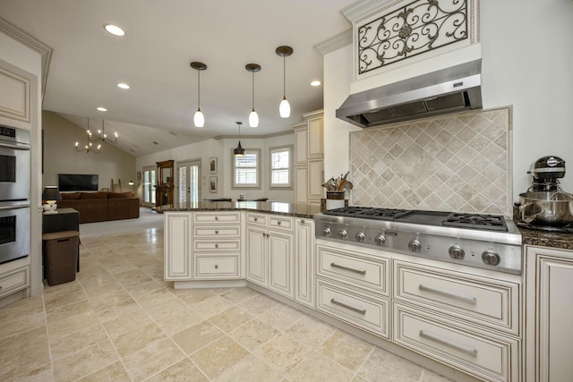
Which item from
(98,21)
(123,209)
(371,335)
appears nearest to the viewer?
(371,335)

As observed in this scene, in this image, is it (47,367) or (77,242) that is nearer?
(47,367)

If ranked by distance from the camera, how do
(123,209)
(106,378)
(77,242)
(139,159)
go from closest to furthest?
1. (106,378)
2. (77,242)
3. (123,209)
4. (139,159)

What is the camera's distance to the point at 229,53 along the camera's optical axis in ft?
9.15

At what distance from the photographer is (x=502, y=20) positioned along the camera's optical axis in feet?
5.54

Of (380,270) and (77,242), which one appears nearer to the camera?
(380,270)

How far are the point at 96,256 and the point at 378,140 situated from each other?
4449 mm

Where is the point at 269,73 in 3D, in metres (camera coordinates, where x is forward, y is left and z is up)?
(3.30, 0.23, 1.57)

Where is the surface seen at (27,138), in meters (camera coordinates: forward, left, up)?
(2.43, 2.55, 0.52)

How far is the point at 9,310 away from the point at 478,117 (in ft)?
13.7

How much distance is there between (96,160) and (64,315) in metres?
11.9

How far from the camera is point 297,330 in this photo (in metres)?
1.92

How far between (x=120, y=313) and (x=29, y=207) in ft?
4.84

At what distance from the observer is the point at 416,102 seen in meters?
1.79

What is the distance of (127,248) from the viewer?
4398 millimetres

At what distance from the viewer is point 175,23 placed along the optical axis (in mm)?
2260

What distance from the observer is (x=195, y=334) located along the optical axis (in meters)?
1.87

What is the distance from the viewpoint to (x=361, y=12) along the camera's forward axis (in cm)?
205

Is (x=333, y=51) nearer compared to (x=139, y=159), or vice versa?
(x=333, y=51)

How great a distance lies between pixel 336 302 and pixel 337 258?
1.13 feet

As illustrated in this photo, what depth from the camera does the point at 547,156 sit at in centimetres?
154

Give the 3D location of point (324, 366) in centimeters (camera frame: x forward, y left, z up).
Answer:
(154, -24, -110)

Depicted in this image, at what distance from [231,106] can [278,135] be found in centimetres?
254
